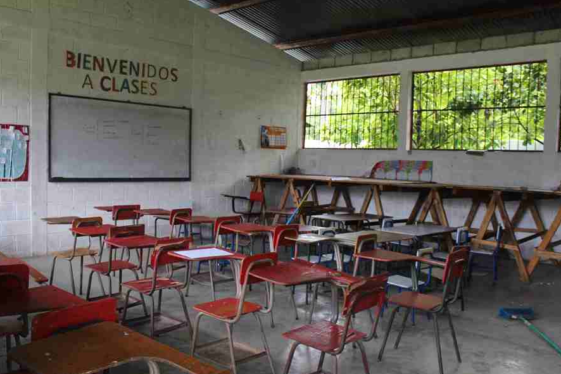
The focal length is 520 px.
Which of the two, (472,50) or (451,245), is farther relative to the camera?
(472,50)

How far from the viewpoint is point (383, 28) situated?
8425 mm

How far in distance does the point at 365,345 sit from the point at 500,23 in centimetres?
571

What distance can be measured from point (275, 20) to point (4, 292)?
719cm

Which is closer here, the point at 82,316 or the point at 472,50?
the point at 82,316

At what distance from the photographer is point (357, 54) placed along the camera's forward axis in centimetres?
968

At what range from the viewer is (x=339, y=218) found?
252 inches

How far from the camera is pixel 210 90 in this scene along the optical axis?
894 cm

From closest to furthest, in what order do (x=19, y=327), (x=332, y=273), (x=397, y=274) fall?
1. (x=19, y=327)
2. (x=332, y=273)
3. (x=397, y=274)

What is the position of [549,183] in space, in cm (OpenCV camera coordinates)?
(390, -5, 756)

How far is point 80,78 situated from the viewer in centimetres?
727

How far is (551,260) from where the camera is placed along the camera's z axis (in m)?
7.43

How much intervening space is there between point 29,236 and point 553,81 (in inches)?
298

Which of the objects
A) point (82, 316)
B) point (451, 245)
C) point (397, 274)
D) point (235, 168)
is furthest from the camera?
point (235, 168)

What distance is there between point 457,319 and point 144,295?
290 centimetres

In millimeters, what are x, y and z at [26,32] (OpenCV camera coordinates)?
(-3249, -1979, 6722)

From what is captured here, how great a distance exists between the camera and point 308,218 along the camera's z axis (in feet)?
27.7

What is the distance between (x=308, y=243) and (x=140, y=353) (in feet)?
9.50

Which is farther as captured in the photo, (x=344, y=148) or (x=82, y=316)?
(x=344, y=148)

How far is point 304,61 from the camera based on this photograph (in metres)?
10.5

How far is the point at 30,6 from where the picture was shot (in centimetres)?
674

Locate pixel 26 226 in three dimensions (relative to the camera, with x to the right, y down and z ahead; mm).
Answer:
(-3329, 523, 6837)

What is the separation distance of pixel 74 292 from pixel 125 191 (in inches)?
125
